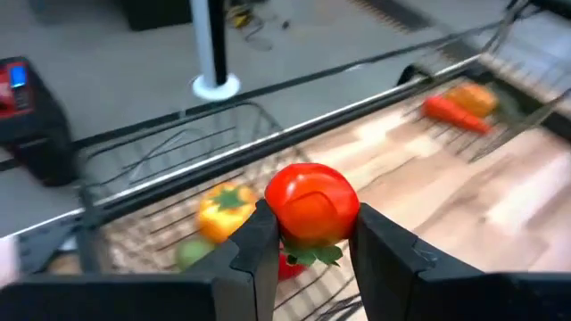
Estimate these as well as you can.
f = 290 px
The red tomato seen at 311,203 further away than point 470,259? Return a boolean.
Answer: false
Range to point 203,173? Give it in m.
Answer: 0.438
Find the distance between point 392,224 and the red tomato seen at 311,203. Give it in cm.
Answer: 2.4
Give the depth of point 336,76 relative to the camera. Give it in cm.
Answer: 213.7
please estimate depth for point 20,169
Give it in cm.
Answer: 136.4
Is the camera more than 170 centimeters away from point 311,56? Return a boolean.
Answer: true
